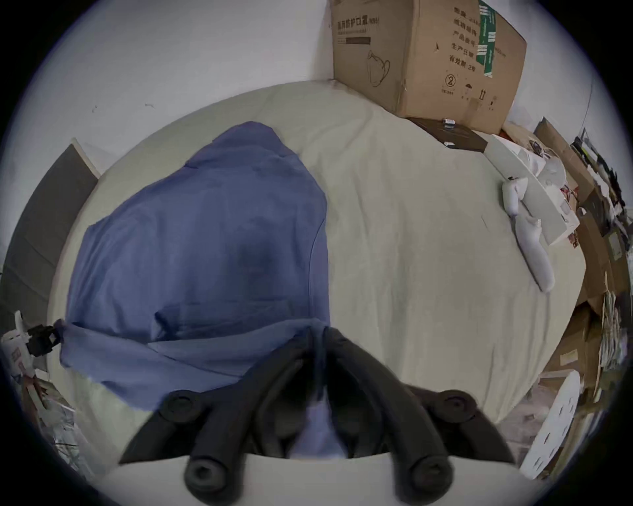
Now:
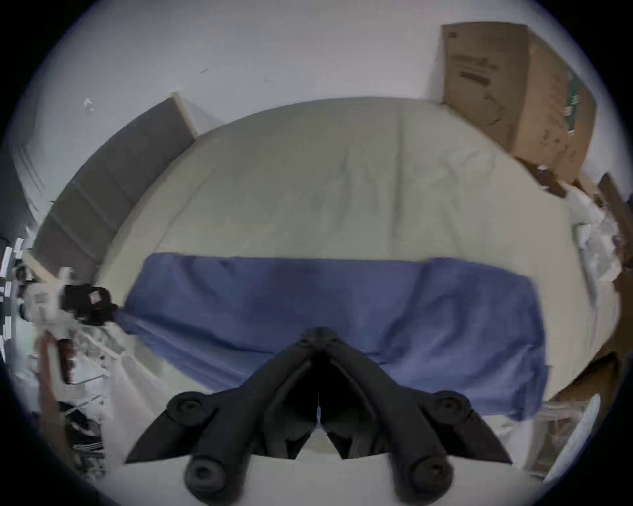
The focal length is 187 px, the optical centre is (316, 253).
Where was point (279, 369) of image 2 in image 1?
on the gripper
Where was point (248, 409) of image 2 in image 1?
on the gripper
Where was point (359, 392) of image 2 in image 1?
on the gripper
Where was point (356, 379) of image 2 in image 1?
on the gripper
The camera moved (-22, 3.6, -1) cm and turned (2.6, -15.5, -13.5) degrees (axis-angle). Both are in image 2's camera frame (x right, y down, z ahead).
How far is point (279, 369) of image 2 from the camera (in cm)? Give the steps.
Same point in image 1: it moves with the camera, so can't triangulate
Estimated depth ≈ 6.3 cm
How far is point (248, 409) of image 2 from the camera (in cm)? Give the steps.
Same point in image 1: it moves with the camera, so can't triangulate
Estimated depth ≈ 4.2 cm
